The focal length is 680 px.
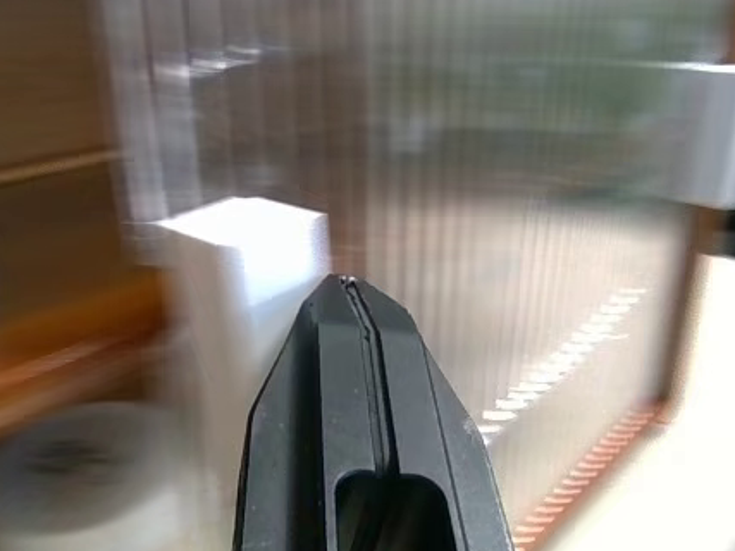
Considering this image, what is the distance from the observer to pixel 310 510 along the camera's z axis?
0.066 metres

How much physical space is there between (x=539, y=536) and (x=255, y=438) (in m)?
0.241

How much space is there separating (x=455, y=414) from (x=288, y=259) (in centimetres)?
3.3

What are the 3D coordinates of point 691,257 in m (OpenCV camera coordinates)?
(0.143, -0.008, 0.316)

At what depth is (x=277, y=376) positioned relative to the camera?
0.080m

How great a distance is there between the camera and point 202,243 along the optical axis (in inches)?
3.72

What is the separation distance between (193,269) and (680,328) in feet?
0.968

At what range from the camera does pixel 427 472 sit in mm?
71

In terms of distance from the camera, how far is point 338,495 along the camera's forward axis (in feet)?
0.226

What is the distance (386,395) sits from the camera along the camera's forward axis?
0.079m

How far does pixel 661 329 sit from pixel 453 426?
10.97 inches

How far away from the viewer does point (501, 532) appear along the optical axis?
68 millimetres

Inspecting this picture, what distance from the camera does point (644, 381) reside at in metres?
0.332

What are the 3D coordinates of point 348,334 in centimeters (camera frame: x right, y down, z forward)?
(-0.3, 0.7, 8.7)

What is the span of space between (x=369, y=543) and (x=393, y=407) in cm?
1.5

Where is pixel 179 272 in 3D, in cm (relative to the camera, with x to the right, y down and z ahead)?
(-2.8, 0.0, 10.1)

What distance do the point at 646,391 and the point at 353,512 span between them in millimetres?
300

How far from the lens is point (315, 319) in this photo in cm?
8.9
